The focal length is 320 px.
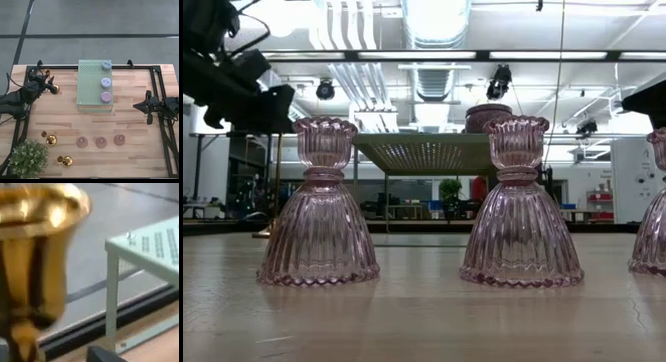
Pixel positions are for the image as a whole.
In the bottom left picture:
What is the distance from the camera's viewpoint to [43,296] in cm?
8.1

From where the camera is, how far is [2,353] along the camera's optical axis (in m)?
0.09

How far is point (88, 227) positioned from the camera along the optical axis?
9.794ft

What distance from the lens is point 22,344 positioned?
0.08m

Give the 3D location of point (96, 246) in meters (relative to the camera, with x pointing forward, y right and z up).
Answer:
(2.635, 0.043, 0.203)

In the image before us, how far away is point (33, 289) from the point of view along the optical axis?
7.8cm

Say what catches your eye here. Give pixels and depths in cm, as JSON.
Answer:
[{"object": "gold candle stick holder", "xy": [16, 271], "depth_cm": 7.5}]

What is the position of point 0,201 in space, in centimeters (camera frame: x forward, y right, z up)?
(9.5, -2.7, 2.2)

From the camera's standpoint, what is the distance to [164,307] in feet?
1.68

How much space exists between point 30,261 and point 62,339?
0.39m

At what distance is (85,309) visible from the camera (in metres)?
1.88

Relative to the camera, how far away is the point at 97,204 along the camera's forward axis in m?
3.53
